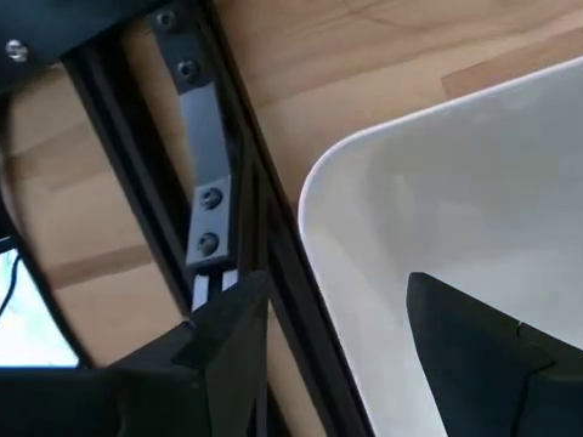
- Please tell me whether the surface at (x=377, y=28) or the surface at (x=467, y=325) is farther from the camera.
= surface at (x=377, y=28)
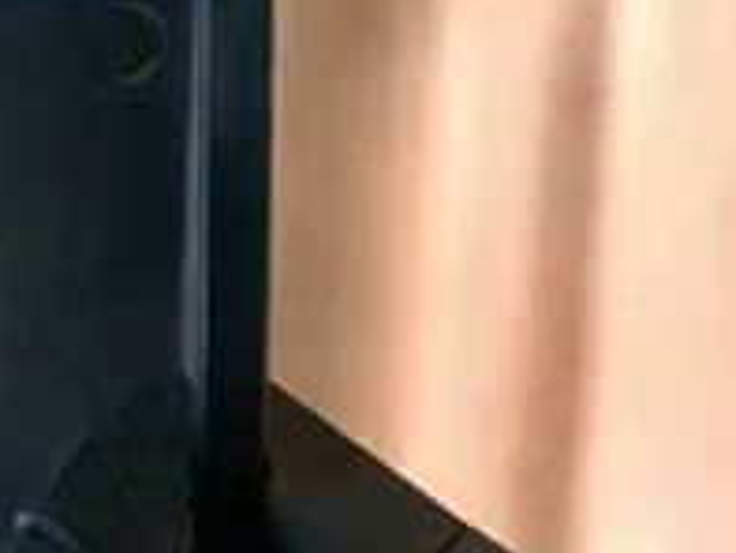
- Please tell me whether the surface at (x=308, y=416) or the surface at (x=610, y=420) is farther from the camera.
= surface at (x=610, y=420)
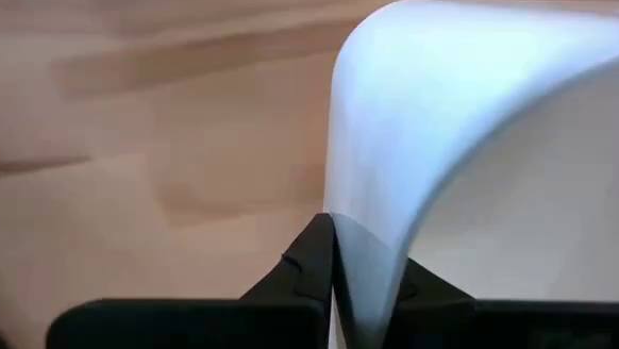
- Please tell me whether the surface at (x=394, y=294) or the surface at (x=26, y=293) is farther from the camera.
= surface at (x=26, y=293)
